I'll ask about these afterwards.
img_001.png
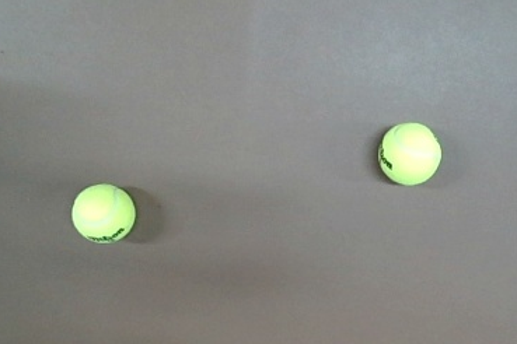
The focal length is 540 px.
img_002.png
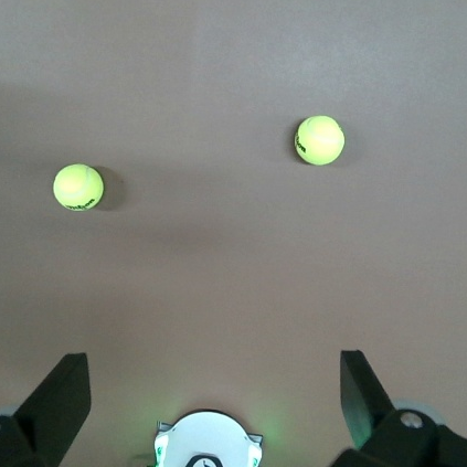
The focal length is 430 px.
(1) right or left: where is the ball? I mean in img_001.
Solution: right
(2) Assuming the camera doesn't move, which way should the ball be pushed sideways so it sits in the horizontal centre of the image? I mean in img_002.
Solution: left
